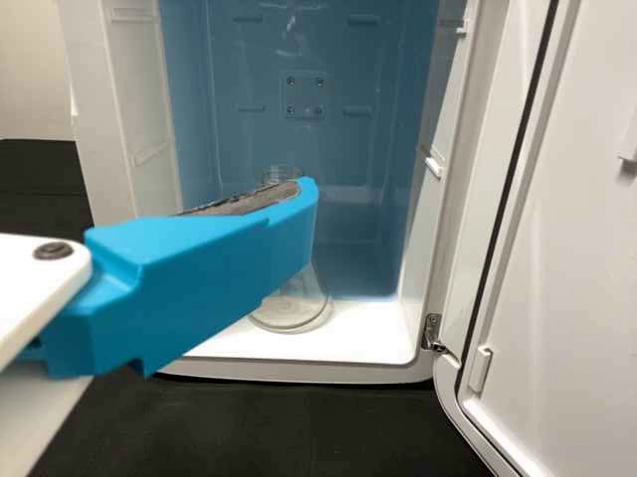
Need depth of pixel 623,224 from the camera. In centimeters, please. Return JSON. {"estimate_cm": 19.2}
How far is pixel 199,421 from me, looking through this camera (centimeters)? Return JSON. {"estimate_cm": 33.5}
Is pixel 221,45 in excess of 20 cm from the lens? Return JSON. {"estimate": true}
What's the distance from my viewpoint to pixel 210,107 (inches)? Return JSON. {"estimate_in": 17.7}
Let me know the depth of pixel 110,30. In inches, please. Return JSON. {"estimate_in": 10.3}
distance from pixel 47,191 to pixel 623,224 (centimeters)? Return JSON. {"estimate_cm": 82.5}
